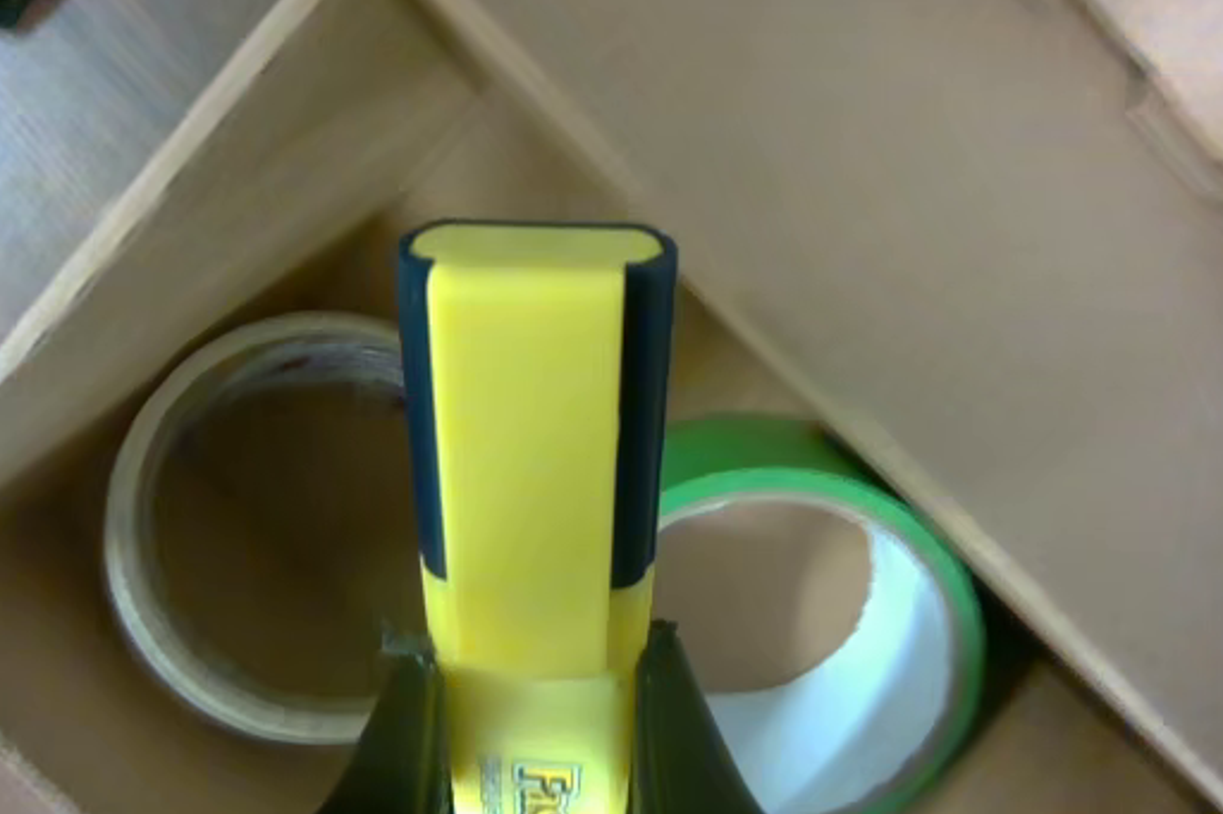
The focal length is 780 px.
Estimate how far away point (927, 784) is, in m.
0.168
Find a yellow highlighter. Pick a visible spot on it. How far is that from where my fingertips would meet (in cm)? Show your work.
Where the fingertips would meet: at (543, 674), depth ≈ 9.5 cm
Yellow highlighter: at (533, 299), depth ≈ 6.0 cm
Ahead = object depth - fingertip depth = 6.0 - 9.5 = -3.5 cm
Right of the fingertips ≈ -0.1 cm
Down from the fingertips ≈ -4.2 cm
Distance = sqrt(ahead^2 + right^2 + down^2) = sqrt((-3.5)^2 + (-0.1)^2 + (-4.2)^2) = 5.5 cm
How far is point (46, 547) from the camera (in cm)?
15.4
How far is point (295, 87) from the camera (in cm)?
10.9
